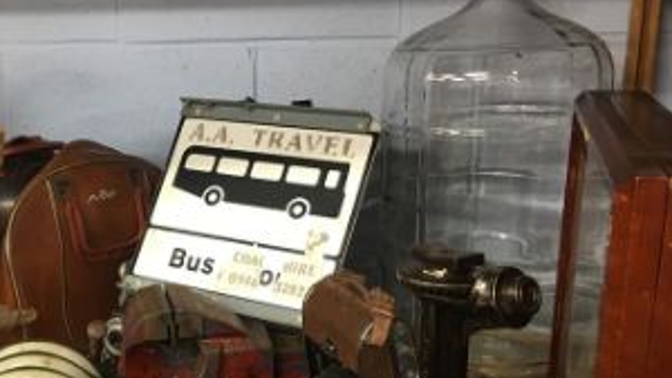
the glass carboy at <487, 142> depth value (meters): 1.57
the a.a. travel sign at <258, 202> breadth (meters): 0.28
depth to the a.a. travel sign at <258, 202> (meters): 1.36
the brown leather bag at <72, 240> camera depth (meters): 1.40
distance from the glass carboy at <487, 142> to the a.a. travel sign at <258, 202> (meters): 0.36
